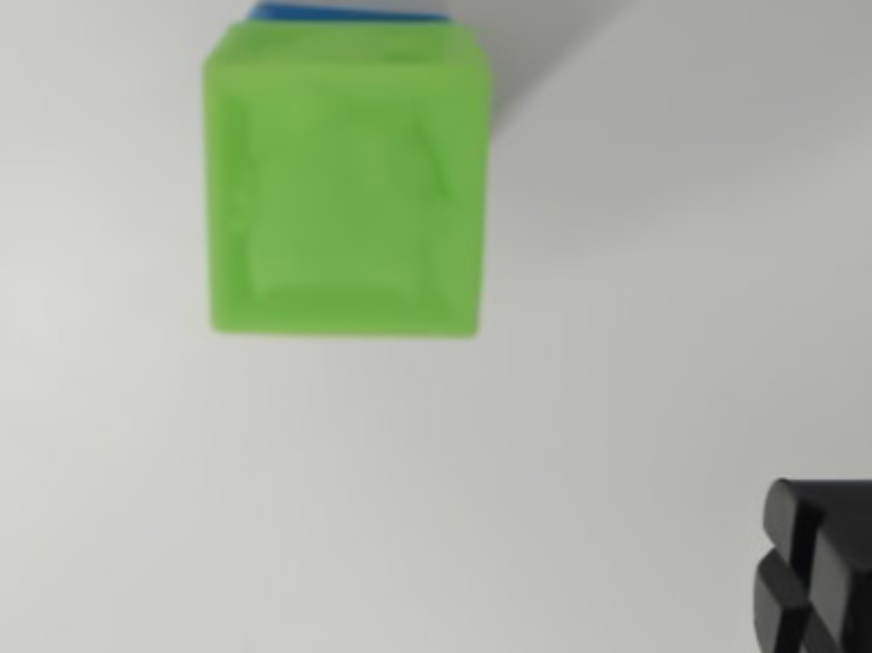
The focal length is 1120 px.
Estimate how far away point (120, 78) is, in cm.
31.1
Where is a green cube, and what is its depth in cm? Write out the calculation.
Pixel: (349, 129)
Endpoints: (210, 176), (485, 179)
Span in pixels = √((485 − 210)² + (179 − 176)²) = 275 px
Physical span ≈ 5.2 cm
Distance = focal length × physical span / span in pixels = 1120 × 5.2 / 275 = 21.2 cm
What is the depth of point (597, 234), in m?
0.322
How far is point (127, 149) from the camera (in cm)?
31.7
